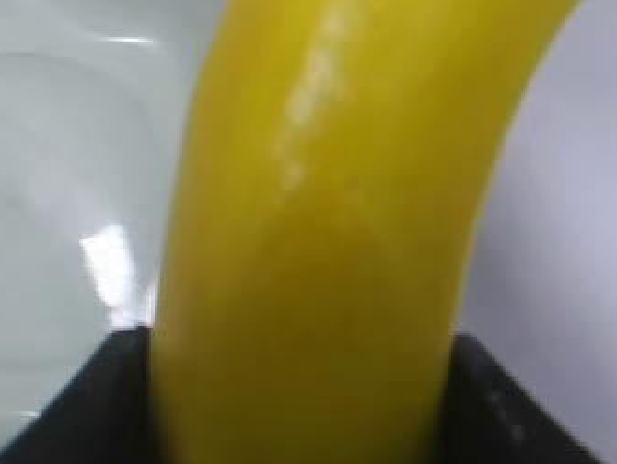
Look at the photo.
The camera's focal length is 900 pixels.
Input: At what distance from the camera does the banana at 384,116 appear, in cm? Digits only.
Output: 8.8
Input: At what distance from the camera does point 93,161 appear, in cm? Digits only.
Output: 25.2
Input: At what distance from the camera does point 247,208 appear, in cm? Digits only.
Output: 9.1
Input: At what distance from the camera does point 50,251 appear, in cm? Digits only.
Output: 25.3
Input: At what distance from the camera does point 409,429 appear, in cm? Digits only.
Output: 10.1
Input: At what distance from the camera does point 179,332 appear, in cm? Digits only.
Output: 9.9
